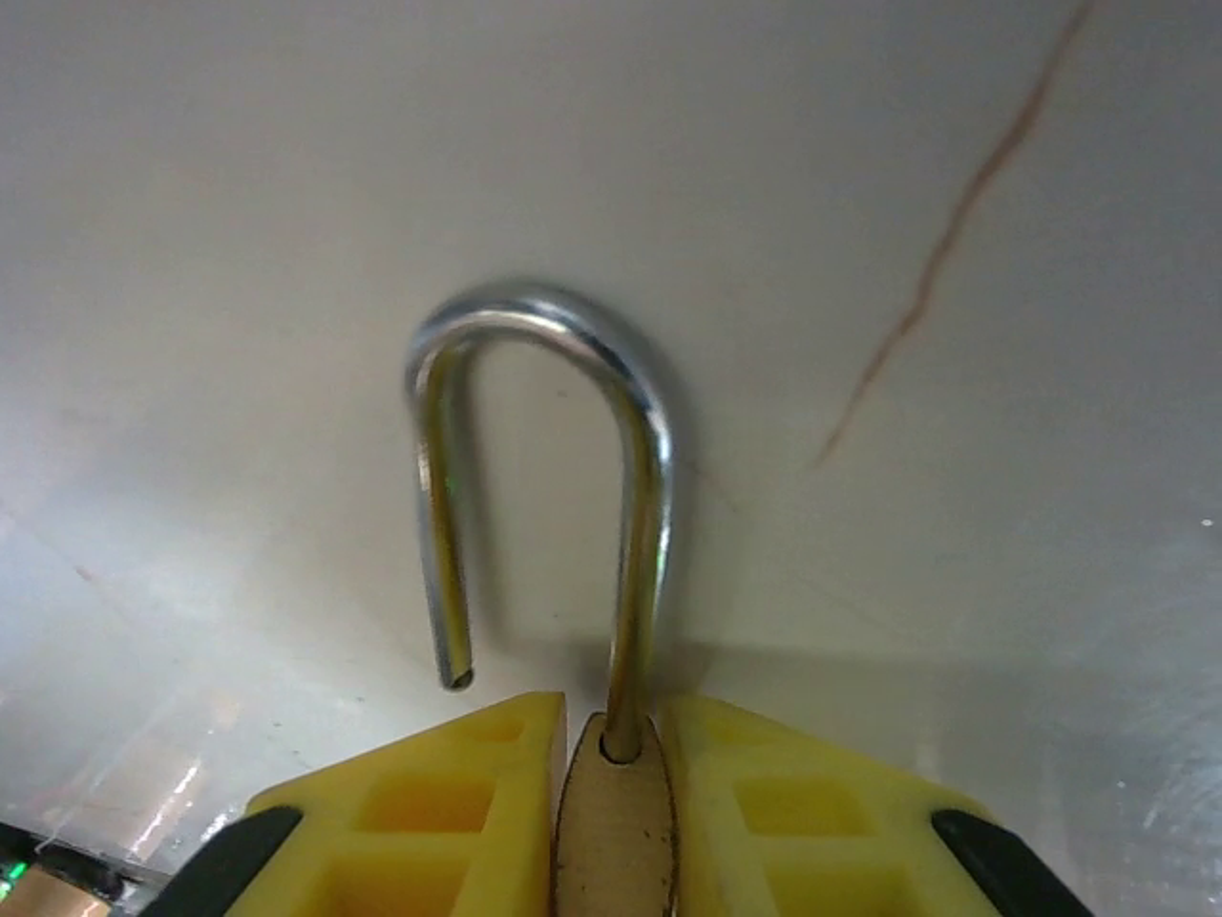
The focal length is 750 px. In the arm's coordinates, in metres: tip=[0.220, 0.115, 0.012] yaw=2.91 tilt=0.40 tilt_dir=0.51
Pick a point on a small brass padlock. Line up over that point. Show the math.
Small brass padlock: pixel (650, 497)
Going straight down, the gripper lands at: (624, 707)
Offset right in the picture ≈ 0.002 m
Offset up in the picture ≈ 0.042 m
Picture right, in the arm's axes = (cos(yaw), sin(yaw)) = (cos(2.91), sin(2.91)) = (-0.973, 0.230)
Picture up, in the arm's axes = (-sin(yaw), cos(yaw)) = (-0.230, -0.973)
Move = offset right · picture right + offset up · picture up = 0.002 · (-0.973, 0.230) + 0.042 · (-0.230, -0.973) = (-0.012, -0.040) m
New position = tip + move = (0.220, 0.115) + (-0.012, -0.040) = (0.208, 0.075) m
Length of the move = √((-0.012)² + (-0.040)²) = 0.042 m
Lined up before the move (within 0.02 m)? 0.042 ≥ 0.02, so no
